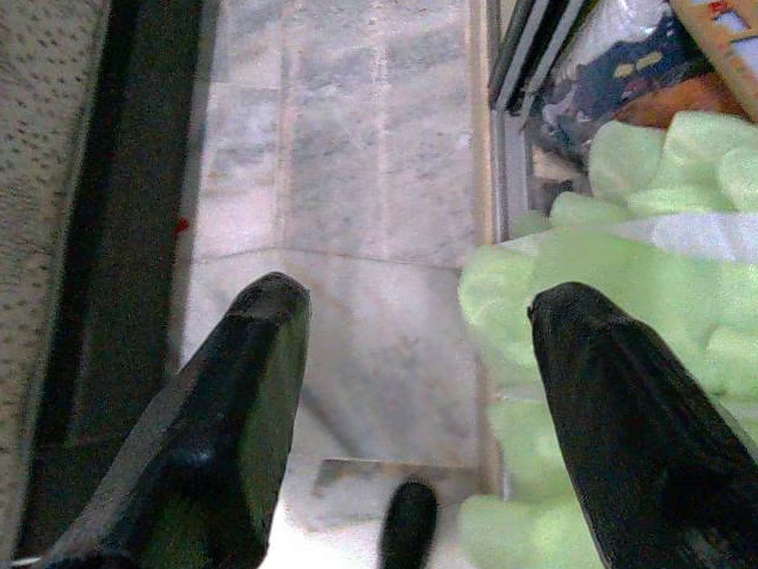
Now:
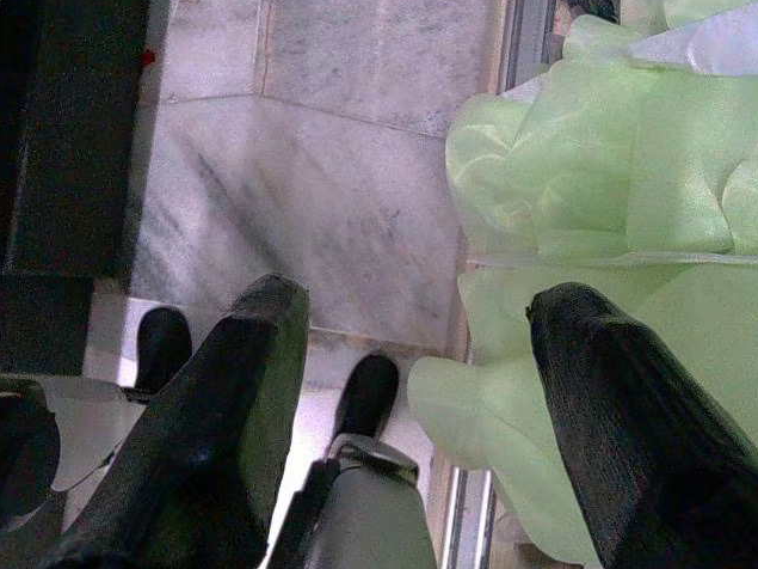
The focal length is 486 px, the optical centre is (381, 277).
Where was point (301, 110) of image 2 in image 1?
[319, 256]
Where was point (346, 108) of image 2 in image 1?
[360, 250]
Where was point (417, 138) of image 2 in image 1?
[426, 270]
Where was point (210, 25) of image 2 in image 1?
[235, 193]
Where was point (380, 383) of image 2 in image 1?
[419, 511]
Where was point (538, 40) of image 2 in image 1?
[522, 177]
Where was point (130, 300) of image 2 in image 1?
hidden
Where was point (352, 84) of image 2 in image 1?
[363, 228]
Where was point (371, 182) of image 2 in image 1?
[389, 313]
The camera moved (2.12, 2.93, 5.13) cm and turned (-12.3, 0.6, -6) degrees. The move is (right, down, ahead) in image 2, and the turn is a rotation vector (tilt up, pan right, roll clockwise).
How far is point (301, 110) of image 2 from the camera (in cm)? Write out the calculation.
In image 1: (319, 256)
Lens distortion: small
Corrected for the turn = (319, 256) rotated by (12.3, -0.6, 6) degrees = (320, 142)
Disparity in y = 142 − 110 = 32 px
Pixels from centre = 142 − 277 = -135 px
Depth = (focal length × move down − pixels from centre × move ahead) / disparity = (486 × 2.93 − (-135) × 5.13) / 32 = (1423.98 − (-692.55)) / 32 = 2116.53 / 32 = 66.1 cm
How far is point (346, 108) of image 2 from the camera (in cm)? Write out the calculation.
In image 1: (360, 250)
Lens distortion: small
Corrected for the turn = (360, 250) rotated by (12.3, -0.6, 6) degrees = (363, 140)
Disparity in y = 140 − 108 = 32 px
Pixels from centre = 140 − 277 = -137 px
Depth = (focal length × move down − pixels from centre × move ahead) / disparity = (486 × 2.93 − (-137) × 5.13) / 32 = (1423.98 − (-702.81)) / 32 = 2126.79 / 32 = 66.5 cm
